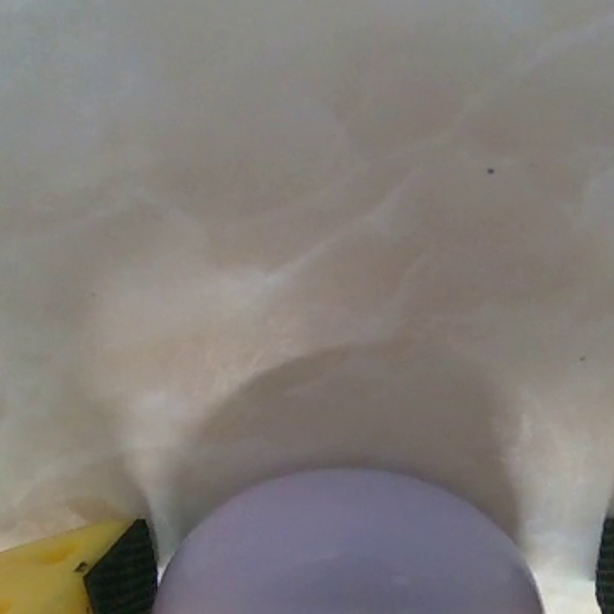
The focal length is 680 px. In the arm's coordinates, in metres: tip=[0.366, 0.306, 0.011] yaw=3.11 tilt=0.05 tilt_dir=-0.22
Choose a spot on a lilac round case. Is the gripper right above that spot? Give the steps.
Lilac round case: at (348, 602)
Spot straight below the gripper: (378, 553)
Gap right in the image ≈ -0.002 m
Gap up in the image ≈ 0.010 m, ignoring height (the point only appears below the landing spot because of the viewpoint)
Image right, in the arm's axes = (cos(yaw), sin(yaw)) = (cos(3.11), sin(3.11)) = (-1.000, 0.032)
Image up, in the arm's axes = (-sin(yaw), cos(yaw)) = (-0.032, -1.000)
Move = gap right · image right + gap up · image up = -0.002 · (-1.000, 0.032) + 0.010 · (-0.032, -1.000) = (0.002, -0.010) m
New position = tip + move = (0.366, 0.306) + (0.002, -0.010) = (0.368, 0.296) m
Length of the move = √(0.002² + (-0.010)²) = 0.010 m
Lined up (within 0.02 m)? 0.010 < 0.02, so yes
